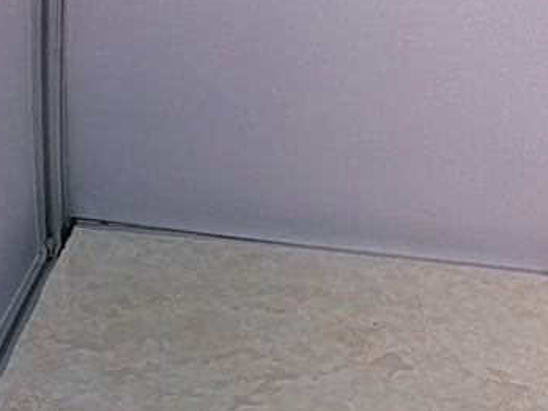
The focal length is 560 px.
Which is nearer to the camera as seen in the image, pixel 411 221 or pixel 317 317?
pixel 317 317

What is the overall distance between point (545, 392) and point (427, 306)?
6.23 inches

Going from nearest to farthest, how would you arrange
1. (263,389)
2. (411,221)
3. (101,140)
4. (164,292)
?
(263,389)
(164,292)
(101,140)
(411,221)

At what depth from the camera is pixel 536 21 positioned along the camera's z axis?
57.9cm

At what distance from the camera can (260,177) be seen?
0.64 metres

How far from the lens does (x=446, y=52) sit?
59.2cm

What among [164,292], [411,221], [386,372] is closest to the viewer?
[386,372]

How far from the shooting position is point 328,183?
650mm

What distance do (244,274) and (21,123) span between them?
0.28 m

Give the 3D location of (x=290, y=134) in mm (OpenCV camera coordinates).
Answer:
(19, -79, 623)

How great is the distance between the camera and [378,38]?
22.93 inches

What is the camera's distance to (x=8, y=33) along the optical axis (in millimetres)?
459

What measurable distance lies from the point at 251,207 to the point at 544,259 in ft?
1.36

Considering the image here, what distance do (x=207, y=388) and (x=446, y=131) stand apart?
1.327ft

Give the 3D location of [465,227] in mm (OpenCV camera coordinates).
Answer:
(245, 24, 686)

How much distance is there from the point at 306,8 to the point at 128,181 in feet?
0.92

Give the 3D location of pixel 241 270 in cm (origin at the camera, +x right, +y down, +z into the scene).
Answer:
(-3.4, 6.8, 58.2)

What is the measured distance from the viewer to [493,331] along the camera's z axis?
1.805ft

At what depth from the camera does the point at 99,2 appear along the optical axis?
1.786 feet

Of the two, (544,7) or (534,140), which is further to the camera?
(534,140)

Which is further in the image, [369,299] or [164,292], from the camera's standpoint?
[369,299]

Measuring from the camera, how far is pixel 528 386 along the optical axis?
0.47m

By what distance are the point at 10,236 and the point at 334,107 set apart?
1.216ft
